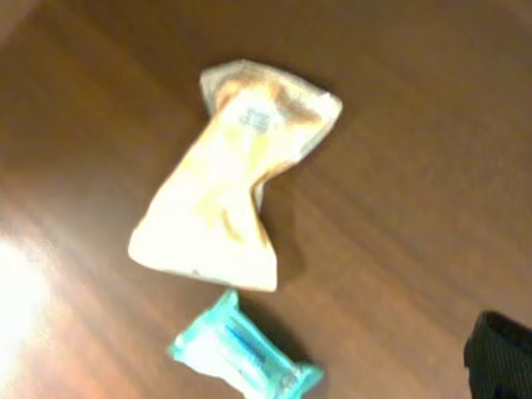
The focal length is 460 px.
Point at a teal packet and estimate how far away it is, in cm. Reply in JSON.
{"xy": [221, 346], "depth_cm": 40.8}
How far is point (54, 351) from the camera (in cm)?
47.1
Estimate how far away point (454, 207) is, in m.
0.43
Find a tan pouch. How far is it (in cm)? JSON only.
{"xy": [199, 238], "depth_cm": 43.2}
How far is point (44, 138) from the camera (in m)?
0.50
